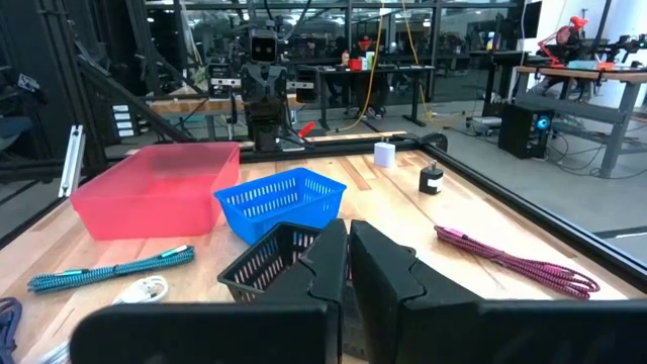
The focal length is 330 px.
[request] How distant is the blue basket seen at (301,188) from the gripper fingertips, in centimeters? Tell me briefly.
[reply] I'd put it at 42.7 centimeters.
